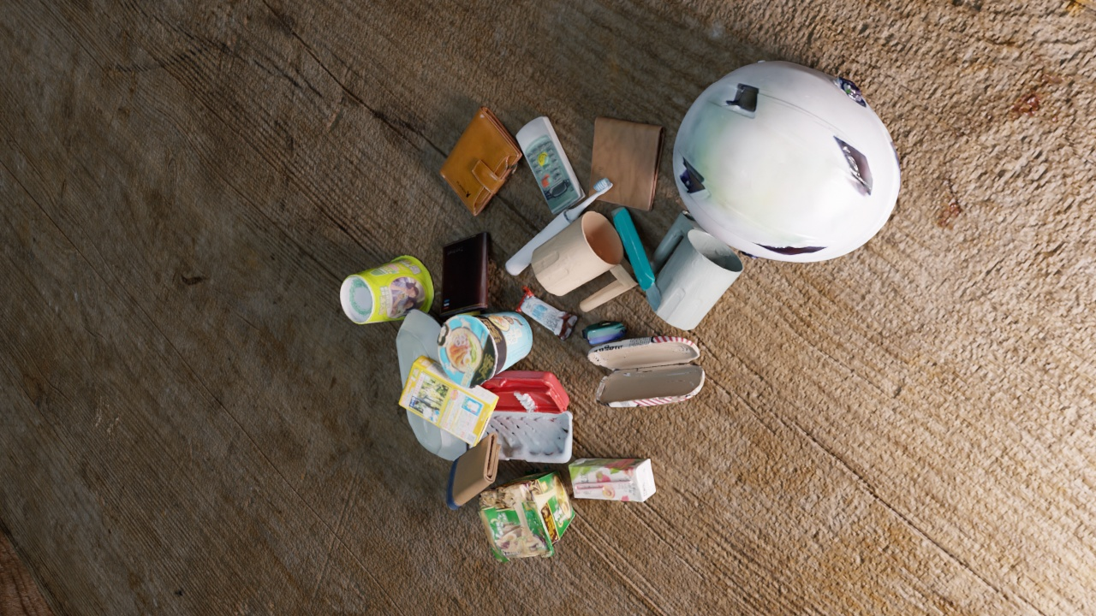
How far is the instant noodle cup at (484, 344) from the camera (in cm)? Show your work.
Endpoints: (437, 348), (531, 348)
True size ≈ 14.2 cm
Size in pixels = 531 − 437 = 94 px
Focal length ≈ 790 px
Depth = focal length × true size ÷ size in pixels = 790 × 14.2 ÷ 94 = 119.3 cm
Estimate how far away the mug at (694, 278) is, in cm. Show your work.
Endpoints: (716, 238), (656, 314)
True size ≈ 12.5 cm
Size in pixels = √((716 − 656)² + (314 − 238)²) = 97 px
Depth = focal length × true size ÷ size in pixels = 790 × 12.5 ÷ 97 = 101.8 cm
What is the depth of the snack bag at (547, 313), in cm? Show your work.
Endpoints: (520, 300), (573, 330)
True size ≈ 9.1 cm
Size in pixels = √((573 − 520)² + (330 − 300)²) = 61 px
Depth = focal length × true size ÷ size in pixels = 790 × 9.1 ÷ 61 = 117.9 cm
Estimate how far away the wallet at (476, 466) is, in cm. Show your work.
Endpoints: (496, 434), (451, 509)
True size ≈ 13.7 cm
Size in pixels = √((496 − 451)² + (509 − 434)²) = 87 px
Depth = focal length × true size ÷ size in pixels = 790 × 13.7 ÷ 87 = 124.4 cm
